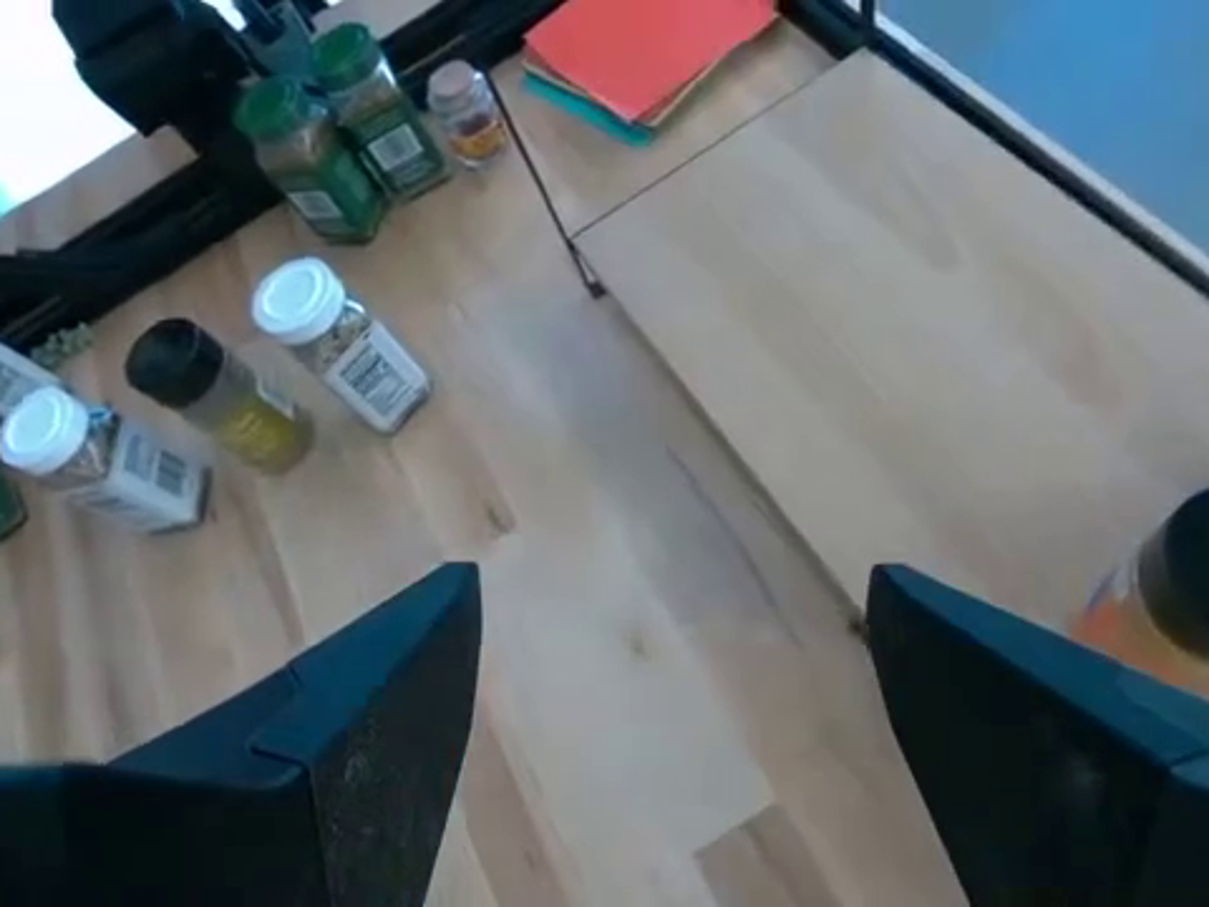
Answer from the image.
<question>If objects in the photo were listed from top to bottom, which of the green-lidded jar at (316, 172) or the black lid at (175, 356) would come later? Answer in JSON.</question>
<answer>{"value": "the black lid"}</answer>
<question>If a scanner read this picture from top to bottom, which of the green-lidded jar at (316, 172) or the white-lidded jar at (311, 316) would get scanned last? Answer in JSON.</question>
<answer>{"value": "the white-lidded jar"}</answer>
